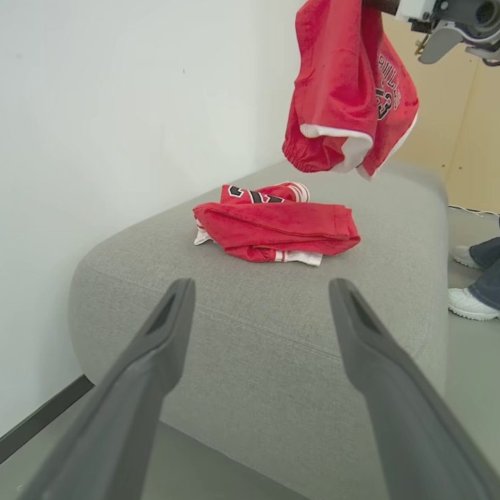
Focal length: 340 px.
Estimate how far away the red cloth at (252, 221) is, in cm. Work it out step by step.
Actual span ≈ 22.7 cm
Opposite edges: (196, 218), (355, 227)
Span in pixels = sqrt((355 - 196)^2 + (227 - 218)^2) = 159 px
Distance from the camera = focal length * actual span / span in pixels = 340 * 22.7 / 159 = 48.5 cm
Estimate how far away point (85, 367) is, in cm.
54.7
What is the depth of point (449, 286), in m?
1.096
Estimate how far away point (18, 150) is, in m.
0.449
